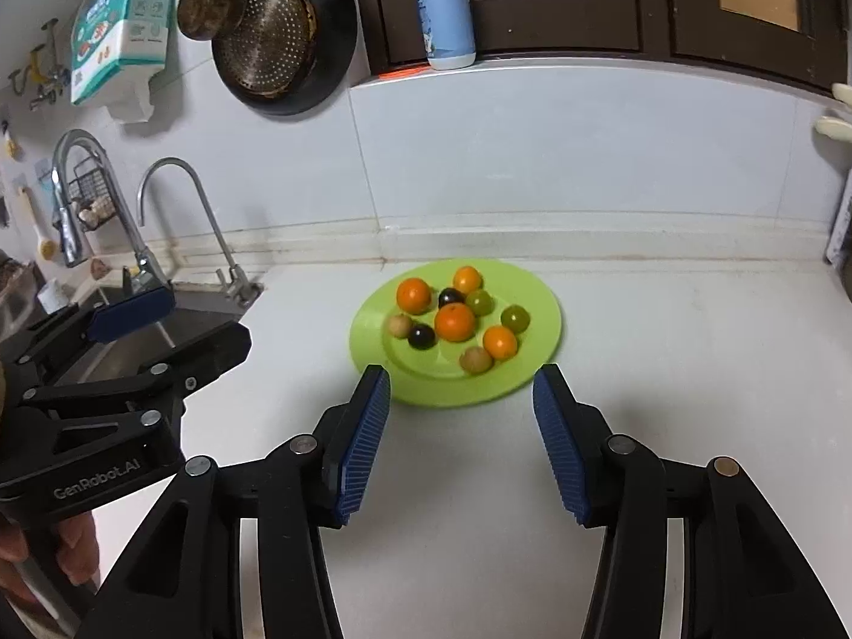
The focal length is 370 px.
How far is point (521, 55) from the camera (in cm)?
40.3
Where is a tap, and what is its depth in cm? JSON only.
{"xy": [152, 275], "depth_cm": 53.0}
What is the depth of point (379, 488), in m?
0.249
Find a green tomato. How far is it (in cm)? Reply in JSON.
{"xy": [514, 317], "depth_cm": 35.8}
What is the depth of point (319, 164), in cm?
46.7
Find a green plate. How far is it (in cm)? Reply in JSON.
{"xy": [430, 376], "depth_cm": 33.3}
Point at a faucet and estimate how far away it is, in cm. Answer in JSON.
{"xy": [239, 289], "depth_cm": 49.1}
